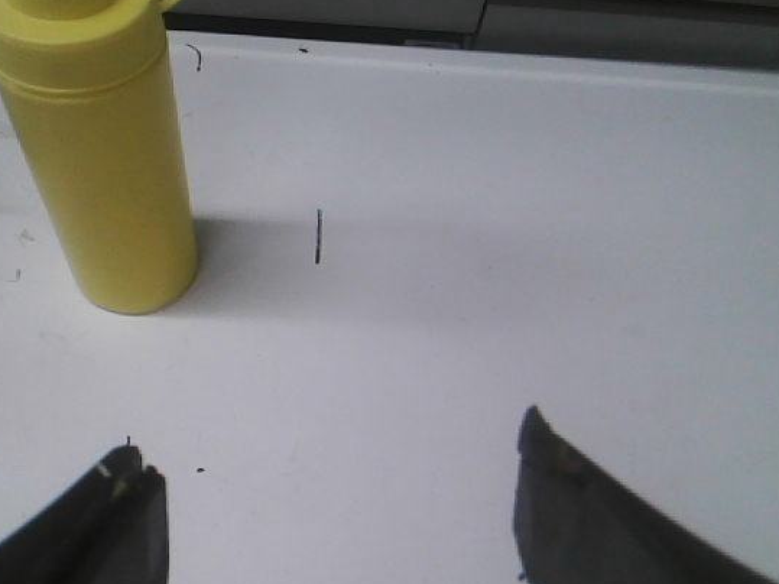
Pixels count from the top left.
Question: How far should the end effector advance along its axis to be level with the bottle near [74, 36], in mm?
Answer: 142 millimeters.

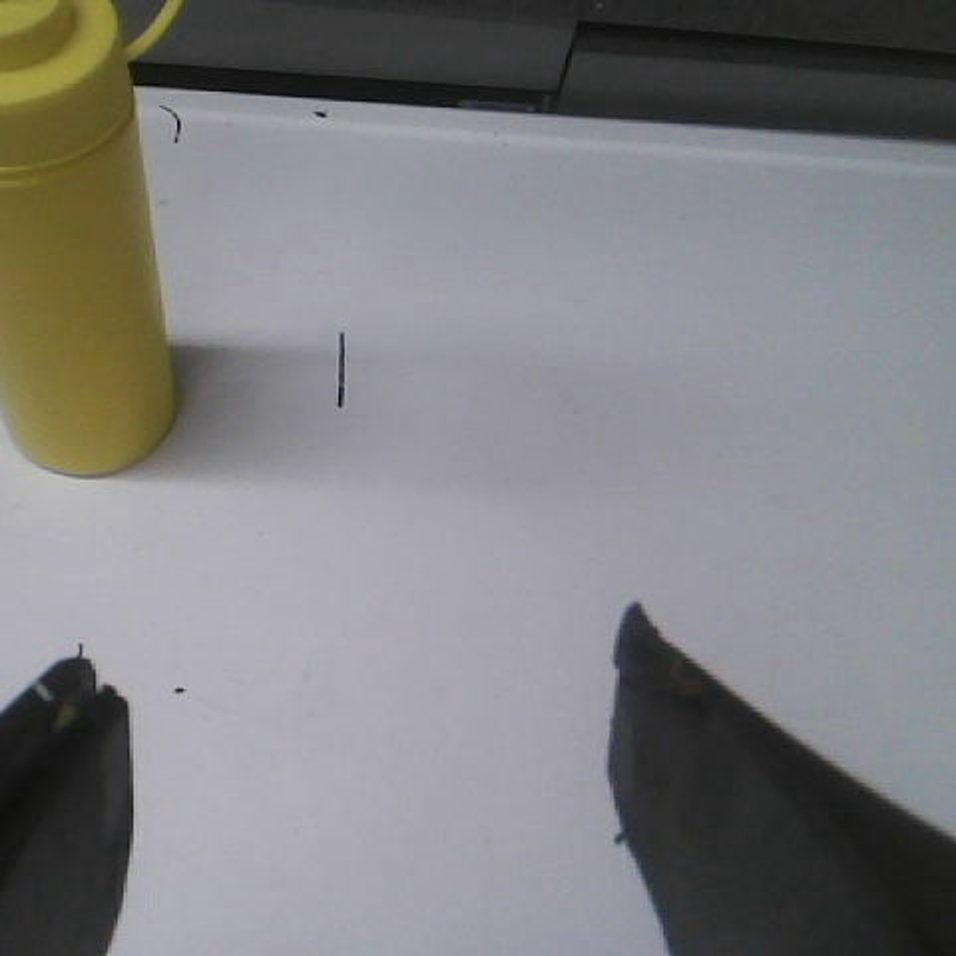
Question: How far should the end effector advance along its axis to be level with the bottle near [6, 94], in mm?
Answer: 143 millimeters.

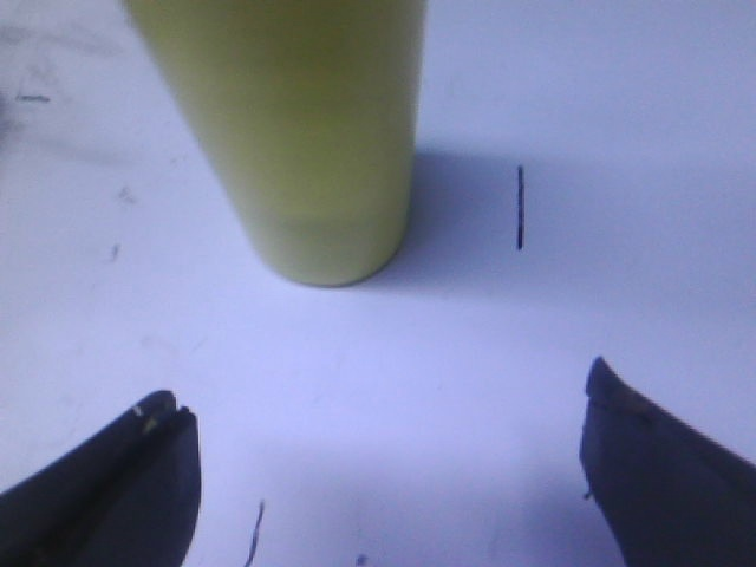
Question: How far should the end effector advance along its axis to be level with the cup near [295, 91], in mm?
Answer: 21 millimeters.

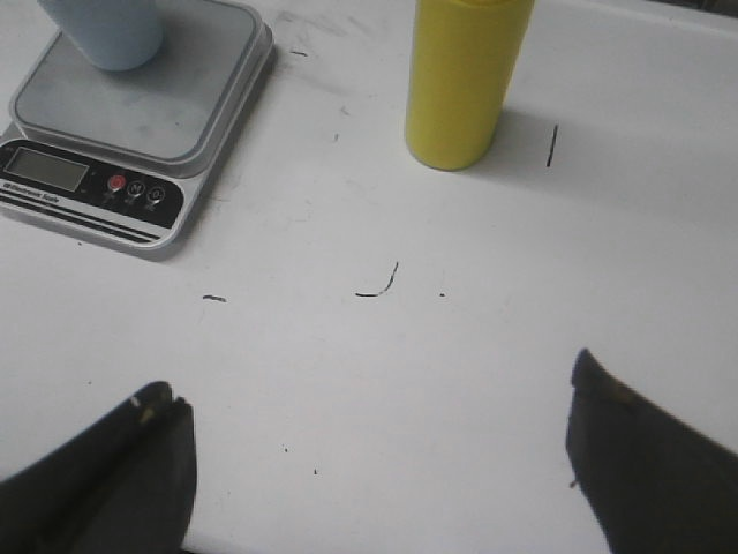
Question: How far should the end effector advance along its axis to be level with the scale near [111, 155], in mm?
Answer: 285 millimeters.

